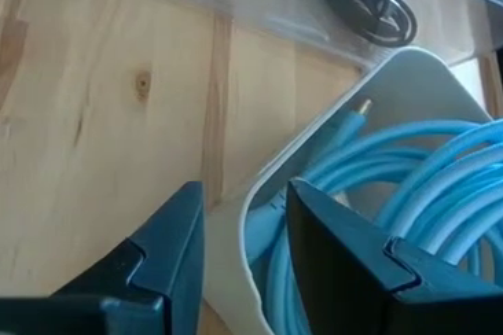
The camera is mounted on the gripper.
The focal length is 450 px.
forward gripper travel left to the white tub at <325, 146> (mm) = 100
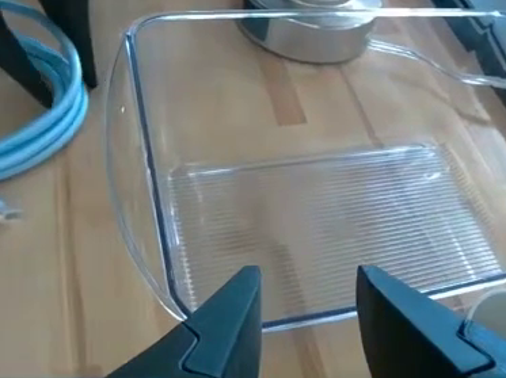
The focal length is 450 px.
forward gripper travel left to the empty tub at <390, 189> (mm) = 196
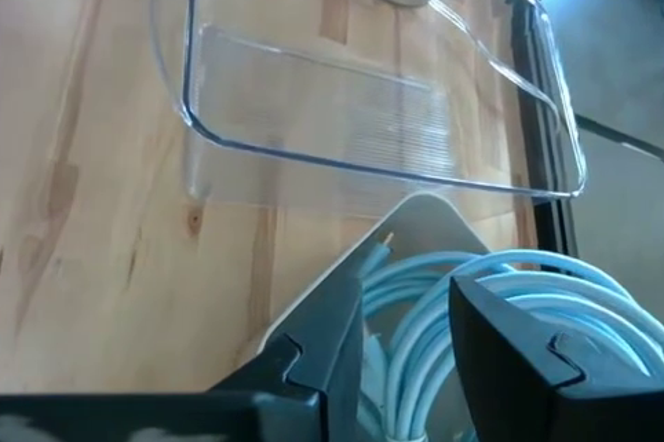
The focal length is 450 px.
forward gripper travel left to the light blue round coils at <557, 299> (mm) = 83
